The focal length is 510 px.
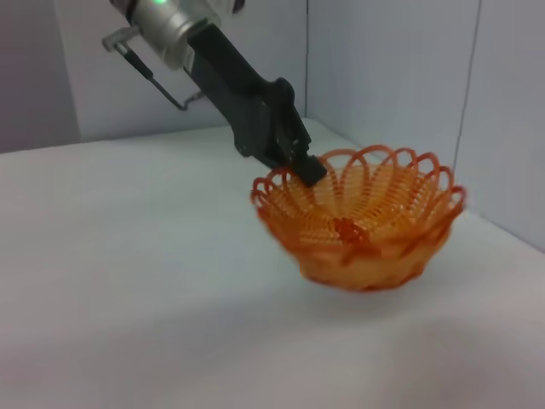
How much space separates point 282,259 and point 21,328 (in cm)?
23.8

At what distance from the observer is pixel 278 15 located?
0.867 metres

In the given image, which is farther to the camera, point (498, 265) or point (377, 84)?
point (377, 84)

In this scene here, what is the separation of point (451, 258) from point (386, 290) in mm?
94

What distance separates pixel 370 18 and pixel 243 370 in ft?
1.750

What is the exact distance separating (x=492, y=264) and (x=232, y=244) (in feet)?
0.860

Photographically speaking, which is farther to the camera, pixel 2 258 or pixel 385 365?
pixel 2 258

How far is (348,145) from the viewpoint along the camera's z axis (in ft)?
2.705

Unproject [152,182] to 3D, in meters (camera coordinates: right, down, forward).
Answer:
(-0.169, -0.031, 0.694)

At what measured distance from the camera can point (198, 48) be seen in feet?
1.304

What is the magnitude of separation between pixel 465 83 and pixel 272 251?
0.937 feet

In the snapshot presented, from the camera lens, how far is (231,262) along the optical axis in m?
0.512

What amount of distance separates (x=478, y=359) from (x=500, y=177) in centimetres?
24.1

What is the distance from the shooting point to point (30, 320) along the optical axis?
0.434m

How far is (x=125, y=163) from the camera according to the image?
0.760 meters

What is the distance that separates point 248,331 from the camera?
419 millimetres

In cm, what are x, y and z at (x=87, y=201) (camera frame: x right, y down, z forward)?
(-23.6, -0.5, 64.2)

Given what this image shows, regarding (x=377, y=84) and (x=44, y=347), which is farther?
(x=377, y=84)

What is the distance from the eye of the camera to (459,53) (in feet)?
1.901

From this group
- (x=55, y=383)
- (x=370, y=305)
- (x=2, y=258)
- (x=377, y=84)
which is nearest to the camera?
(x=55, y=383)

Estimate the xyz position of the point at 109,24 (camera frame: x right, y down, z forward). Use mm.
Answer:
(-253, -273, 782)

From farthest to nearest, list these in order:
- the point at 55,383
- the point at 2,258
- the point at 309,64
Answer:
the point at 309,64 → the point at 2,258 → the point at 55,383

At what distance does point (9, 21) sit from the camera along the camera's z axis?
3.060 feet
